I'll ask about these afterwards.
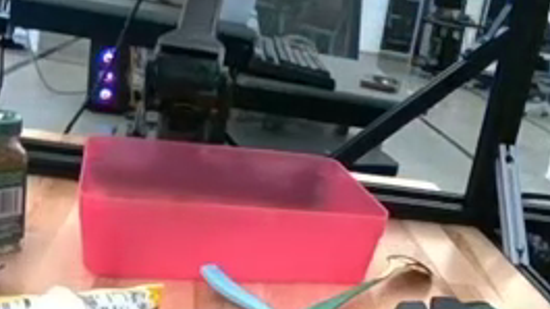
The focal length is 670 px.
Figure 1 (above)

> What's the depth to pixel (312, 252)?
The depth is 56.0 centimeters.
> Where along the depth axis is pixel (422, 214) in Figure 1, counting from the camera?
The camera is 79.8 centimeters from pixel (422, 214) in Figure 1.
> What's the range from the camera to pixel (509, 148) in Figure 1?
Approximately 77.4 centimeters.
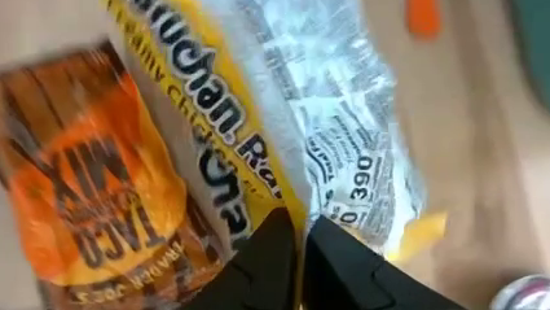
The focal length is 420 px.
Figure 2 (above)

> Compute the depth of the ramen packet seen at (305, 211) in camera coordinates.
10.1 centimeters from the camera.
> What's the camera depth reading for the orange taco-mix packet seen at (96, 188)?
16.6 centimeters from the camera.
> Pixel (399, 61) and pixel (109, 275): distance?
Estimated: 16.7 centimeters.
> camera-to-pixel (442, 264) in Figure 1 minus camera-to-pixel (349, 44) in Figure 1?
Just about -162.2 centimeters.
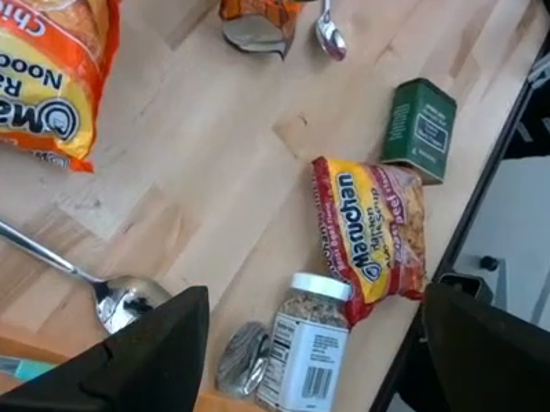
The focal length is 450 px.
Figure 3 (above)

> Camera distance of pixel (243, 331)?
It's 32.2 centimeters away.
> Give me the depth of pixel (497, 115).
51.7 centimeters.
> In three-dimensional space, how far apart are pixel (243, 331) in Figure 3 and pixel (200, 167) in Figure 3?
About 12.2 centimeters.
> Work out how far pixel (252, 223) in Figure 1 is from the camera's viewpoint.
Roughly 53.8 centimeters from the viewpoint.
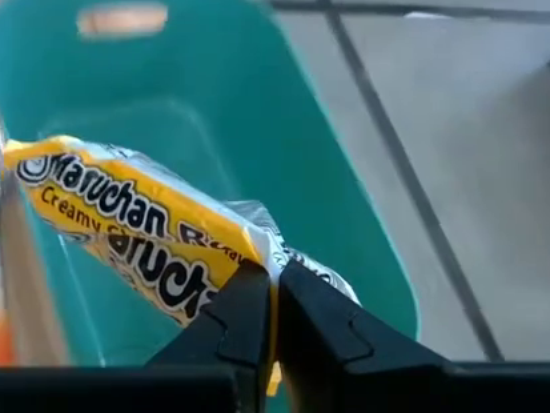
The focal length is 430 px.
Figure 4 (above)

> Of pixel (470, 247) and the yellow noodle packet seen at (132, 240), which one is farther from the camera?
It would be pixel (470, 247).
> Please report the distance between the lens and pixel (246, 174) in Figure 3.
33.4 centimeters, roughly.
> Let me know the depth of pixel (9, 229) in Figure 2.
Somewhere near 17.2 centimeters.
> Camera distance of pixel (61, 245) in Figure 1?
Its depth is about 57.9 centimeters.
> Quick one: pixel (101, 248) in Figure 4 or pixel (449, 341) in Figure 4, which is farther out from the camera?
I think pixel (449, 341) in Figure 4.
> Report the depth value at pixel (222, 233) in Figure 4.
Looks like 10.7 centimeters.
